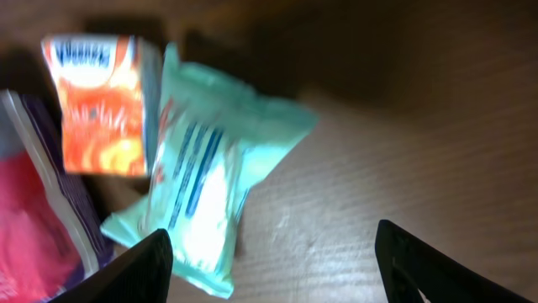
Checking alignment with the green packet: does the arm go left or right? left
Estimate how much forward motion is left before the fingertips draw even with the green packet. roughly 1.7 inches
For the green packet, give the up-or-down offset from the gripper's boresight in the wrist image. up 1.1 inches
